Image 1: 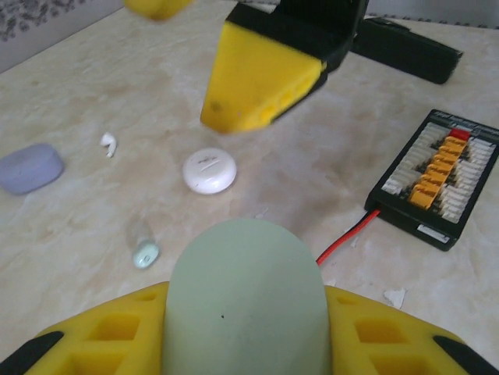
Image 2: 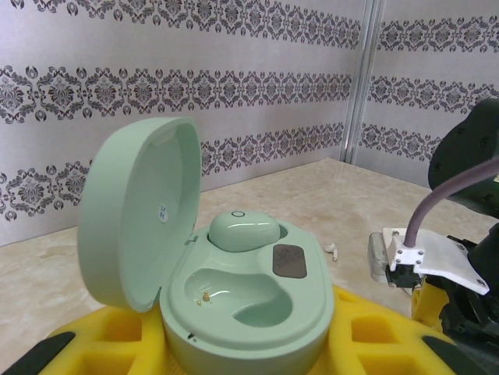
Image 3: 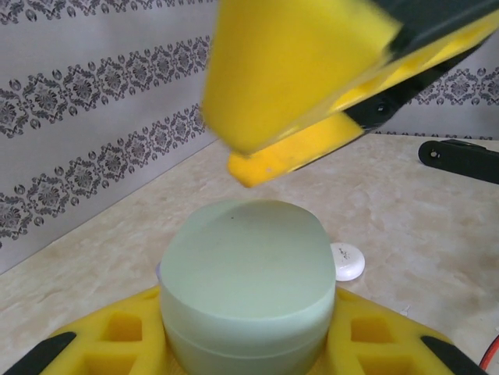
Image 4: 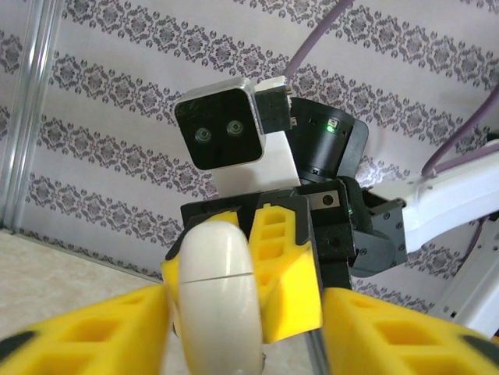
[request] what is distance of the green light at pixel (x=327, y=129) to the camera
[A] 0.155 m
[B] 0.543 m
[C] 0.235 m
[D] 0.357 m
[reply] C
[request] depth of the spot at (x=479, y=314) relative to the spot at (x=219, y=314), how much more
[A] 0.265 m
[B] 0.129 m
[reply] A
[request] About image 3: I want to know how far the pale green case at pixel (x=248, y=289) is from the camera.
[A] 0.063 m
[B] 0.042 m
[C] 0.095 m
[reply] A
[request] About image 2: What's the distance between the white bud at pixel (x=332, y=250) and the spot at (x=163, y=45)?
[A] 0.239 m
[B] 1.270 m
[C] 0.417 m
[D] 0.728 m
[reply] C
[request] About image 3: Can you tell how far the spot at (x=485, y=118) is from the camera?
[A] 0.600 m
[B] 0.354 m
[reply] A
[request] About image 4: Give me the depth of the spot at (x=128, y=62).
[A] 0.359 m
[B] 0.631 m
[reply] B
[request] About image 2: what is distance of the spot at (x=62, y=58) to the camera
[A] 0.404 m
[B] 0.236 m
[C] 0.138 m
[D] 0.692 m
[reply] A
